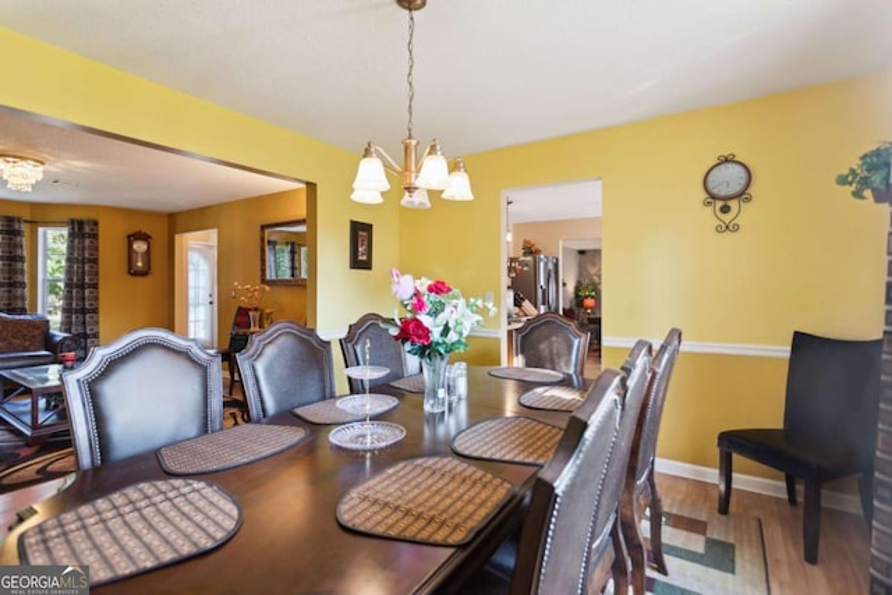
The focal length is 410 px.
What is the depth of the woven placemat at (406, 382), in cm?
213.7
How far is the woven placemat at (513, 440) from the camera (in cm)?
134.9
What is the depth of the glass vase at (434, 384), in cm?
169.7
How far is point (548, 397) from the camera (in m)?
1.861
